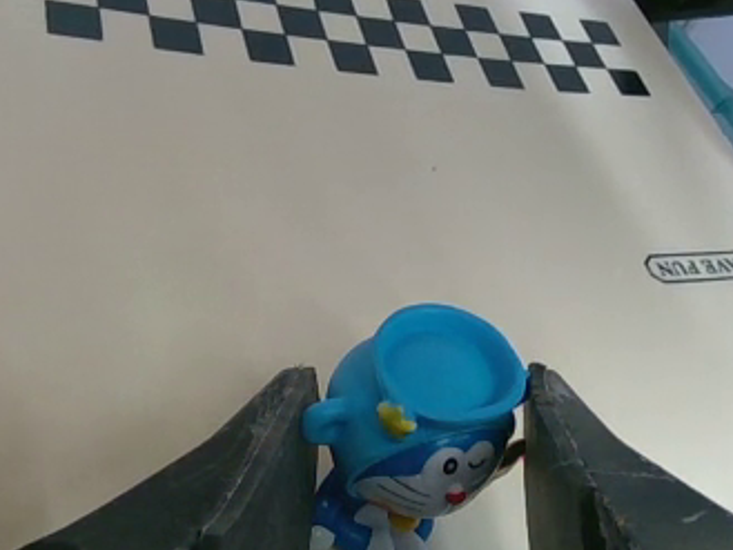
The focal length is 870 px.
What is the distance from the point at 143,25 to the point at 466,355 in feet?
0.446

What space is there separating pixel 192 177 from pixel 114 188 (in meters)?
0.018

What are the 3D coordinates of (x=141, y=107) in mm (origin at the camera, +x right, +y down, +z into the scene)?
(-51, -38, 201)

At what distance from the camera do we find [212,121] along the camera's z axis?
0.679 feet

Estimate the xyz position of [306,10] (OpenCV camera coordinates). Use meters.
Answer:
(-0.017, -0.075, 0.248)

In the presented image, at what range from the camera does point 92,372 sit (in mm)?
155

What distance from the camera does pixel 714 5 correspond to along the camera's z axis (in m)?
0.304

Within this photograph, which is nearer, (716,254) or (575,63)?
(716,254)

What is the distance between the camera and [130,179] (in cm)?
18.7

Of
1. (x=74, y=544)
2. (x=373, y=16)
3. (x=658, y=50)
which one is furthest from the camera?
(x=658, y=50)

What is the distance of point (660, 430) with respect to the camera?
0.193 m

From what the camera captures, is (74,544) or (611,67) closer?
(74,544)

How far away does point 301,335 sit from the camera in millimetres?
176

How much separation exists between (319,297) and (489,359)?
6.3 centimetres

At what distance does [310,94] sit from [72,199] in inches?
2.86

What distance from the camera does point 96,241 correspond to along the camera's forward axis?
6.85 inches

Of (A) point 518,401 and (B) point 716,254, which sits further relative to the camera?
(B) point 716,254

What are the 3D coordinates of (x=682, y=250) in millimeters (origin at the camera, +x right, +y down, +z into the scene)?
(88, -7, 238)

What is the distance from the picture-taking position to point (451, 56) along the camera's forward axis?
0.850 feet

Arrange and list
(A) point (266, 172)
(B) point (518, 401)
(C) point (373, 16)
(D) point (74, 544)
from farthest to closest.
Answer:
(C) point (373, 16)
(A) point (266, 172)
(B) point (518, 401)
(D) point (74, 544)

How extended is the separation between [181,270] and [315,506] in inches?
2.44

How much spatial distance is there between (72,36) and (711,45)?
65.9cm

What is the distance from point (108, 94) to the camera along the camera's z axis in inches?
7.90
